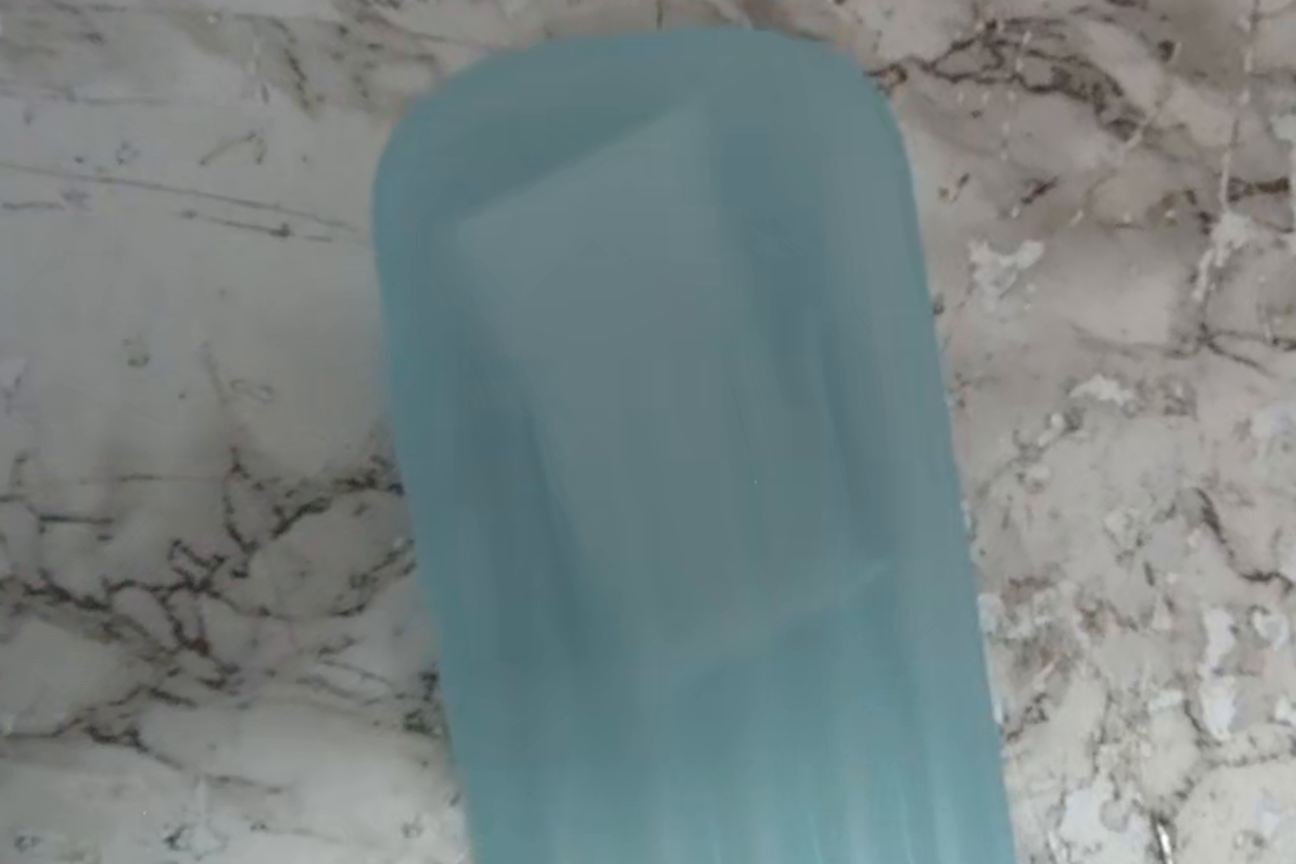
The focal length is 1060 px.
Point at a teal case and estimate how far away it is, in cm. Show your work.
Pixel: (662, 352)
Opposite edges: (452, 747), (982, 665)
Apparent span = sqrt((982 - 452)**2 + (747 - 665)**2) = 536 px
Actual span ~ 8.5 cm
Depth = focal length * actual span / apparent span = 1060 * 8.5 / 536 = 16.8 cm
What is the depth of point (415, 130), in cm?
14.7
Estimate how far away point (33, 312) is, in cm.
13.5
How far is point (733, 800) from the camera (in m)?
0.161
